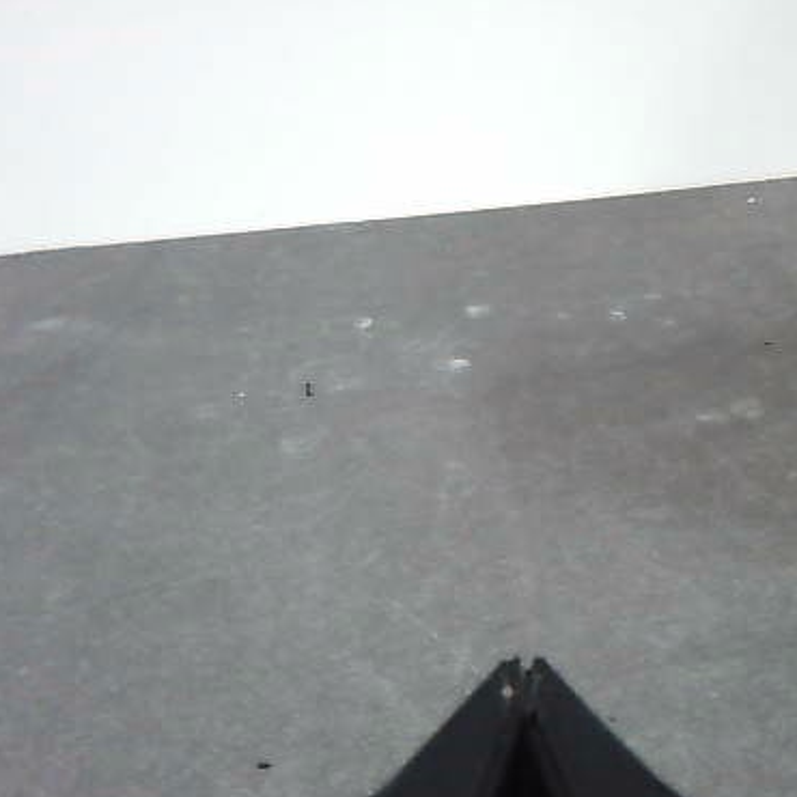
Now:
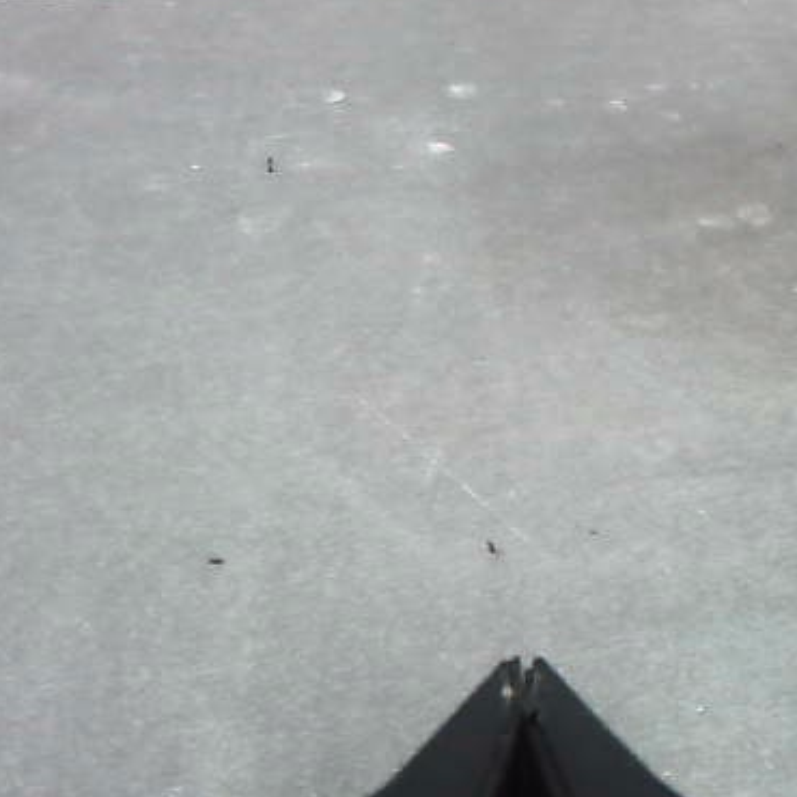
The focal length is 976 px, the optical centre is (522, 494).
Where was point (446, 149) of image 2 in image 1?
[465, 364]
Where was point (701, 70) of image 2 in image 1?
[692, 278]
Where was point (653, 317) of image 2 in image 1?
[659, 510]
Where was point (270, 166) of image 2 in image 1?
[308, 391]
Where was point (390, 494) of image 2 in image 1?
[423, 692]
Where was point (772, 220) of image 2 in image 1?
[764, 413]
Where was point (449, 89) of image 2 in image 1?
[466, 310]
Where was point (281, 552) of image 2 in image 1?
[323, 754]
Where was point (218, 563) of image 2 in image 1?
[266, 767]
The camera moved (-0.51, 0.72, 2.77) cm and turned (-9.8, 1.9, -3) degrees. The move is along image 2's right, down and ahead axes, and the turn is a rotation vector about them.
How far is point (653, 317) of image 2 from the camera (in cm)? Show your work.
Same point in image 1: (659, 510)
Lens distortion: small
Corrected for the turn = (659, 510) rotated by (9.8, -1.9, 3) degrees = (631, 349)
Shift in y = 349 - 317 = 32 px
Pixels from centre = 349 - 494 = -145 px
Depth = (focal length · move down - pixels from centre · move ahead) / shift = (976 · 0.72 - (-145) · 2.77) / 32 = (702.72 - (-401.65)) / 32 = 1104.37 / 32 = 34.5 cm
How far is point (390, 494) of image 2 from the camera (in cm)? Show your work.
Same point in image 1: (423, 692)
Lens distortion: small
Corrected for the turn = (423, 692) rotated by (9.8, -1.9, 3) degrees = (387, 517)
Shift in y = 517 - 494 = 23 px
Pixels from centre = 517 - 494 = 23 px
Depth = (focal length · move down - pixels from centre · move ahead) / shift = (976 · 0.72 - 23 · 2.77) / 23 = (702.72 - 63.71) / 23 = 639.01 / 23 = 27.8 cm
